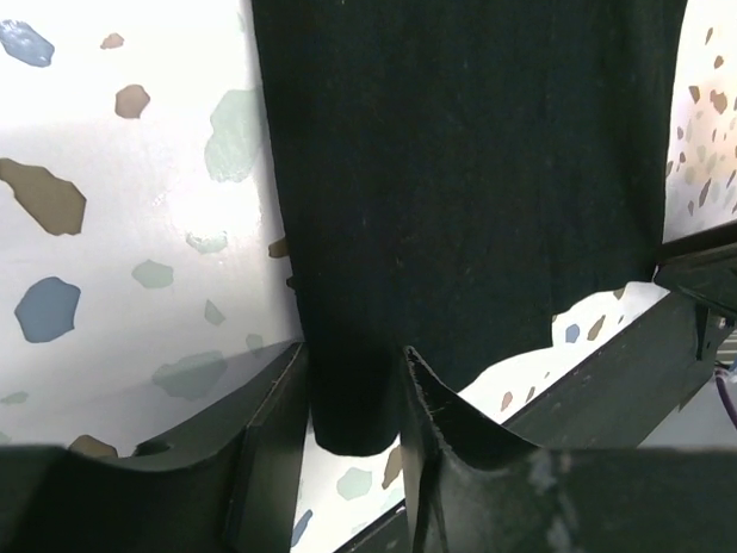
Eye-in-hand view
How much distance separates the camera from the point at (649,401)? -> around 33.9 cm
The point at (649,401) and the point at (313,511): distance? -> around 28.3 cm
Tell me the distance from the viewpoint to the point at (471,391). -> around 21.3 cm
How much distance separates the camera from the point at (313,511)? -> around 17.4 cm
How far back from the lens is the point at (61,348)? -> around 11.1 cm
